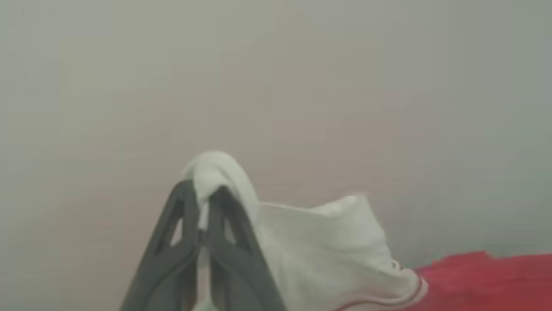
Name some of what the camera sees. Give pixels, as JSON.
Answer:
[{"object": "white sleeve", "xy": [328, 251]}]

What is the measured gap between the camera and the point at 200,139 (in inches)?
13.63

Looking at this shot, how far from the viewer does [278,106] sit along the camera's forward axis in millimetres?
363

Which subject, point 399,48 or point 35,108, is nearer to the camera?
point 35,108

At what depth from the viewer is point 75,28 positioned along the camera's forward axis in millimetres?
275

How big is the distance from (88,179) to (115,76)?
3.61 inches

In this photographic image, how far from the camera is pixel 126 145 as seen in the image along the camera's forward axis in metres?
0.33

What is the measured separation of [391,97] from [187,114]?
0.20 m

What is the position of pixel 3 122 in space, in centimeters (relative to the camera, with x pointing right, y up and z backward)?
(-20.5, 2.6, -28.2)

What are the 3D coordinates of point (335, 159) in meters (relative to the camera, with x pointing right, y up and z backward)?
(0.057, -0.003, -0.409)

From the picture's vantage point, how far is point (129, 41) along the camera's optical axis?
0.962 ft

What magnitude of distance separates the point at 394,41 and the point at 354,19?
4.8 cm

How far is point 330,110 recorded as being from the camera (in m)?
0.39

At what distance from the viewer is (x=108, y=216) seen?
344 millimetres

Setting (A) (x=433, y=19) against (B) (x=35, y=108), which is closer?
(B) (x=35, y=108)

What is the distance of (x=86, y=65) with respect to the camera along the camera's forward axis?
0.29 metres

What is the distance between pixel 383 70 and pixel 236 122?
0.14 meters

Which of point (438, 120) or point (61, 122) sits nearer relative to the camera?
point (61, 122)
